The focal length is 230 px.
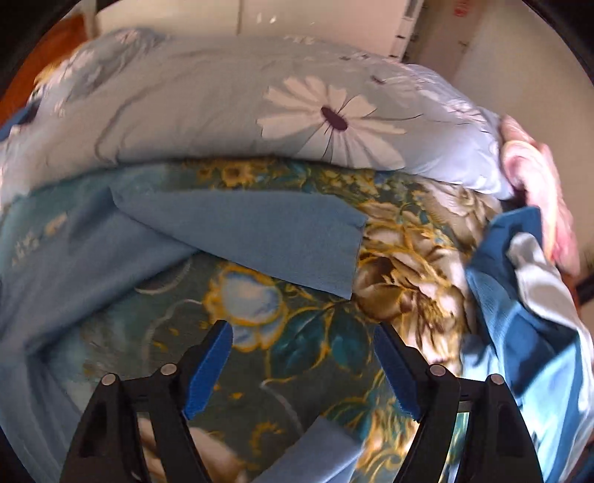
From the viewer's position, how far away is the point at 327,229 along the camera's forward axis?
231mm

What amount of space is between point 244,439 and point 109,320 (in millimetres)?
171

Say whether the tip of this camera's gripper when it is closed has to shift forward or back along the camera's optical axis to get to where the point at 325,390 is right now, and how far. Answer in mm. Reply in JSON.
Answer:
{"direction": "forward", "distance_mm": 36}

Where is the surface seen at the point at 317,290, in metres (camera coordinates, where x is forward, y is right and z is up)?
(0.205, 0.015, -0.026)

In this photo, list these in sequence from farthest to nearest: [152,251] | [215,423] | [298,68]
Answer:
[298,68], [152,251], [215,423]

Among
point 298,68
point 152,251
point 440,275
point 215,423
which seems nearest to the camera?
point 215,423

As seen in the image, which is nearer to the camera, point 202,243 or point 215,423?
point 215,423

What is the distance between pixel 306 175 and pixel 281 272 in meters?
0.134

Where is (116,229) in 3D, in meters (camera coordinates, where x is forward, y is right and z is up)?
(0.208, -0.222, 0.039)

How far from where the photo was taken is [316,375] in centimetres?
17.1

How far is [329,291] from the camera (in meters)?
0.206

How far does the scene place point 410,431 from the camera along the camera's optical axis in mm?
149

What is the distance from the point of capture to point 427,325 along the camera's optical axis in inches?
7.88

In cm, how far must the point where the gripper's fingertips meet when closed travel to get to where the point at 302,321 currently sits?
6.3

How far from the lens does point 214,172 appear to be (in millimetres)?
258

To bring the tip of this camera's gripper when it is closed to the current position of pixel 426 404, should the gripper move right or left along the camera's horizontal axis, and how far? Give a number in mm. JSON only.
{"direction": "right", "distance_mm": 42}

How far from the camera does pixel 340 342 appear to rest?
18.5 centimetres

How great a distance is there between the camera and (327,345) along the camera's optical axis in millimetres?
183

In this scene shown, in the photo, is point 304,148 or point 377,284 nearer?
point 377,284

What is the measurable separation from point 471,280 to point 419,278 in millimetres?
67

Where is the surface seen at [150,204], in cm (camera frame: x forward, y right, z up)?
(22.8, -18.2, 6.9)

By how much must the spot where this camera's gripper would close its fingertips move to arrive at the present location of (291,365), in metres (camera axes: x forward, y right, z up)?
(0.043, -0.009, -0.047)

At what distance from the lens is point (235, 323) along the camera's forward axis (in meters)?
0.183

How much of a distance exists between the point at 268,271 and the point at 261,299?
0.088ft

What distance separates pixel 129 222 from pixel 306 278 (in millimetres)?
220

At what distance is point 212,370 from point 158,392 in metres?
0.027

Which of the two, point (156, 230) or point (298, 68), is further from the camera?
point (298, 68)
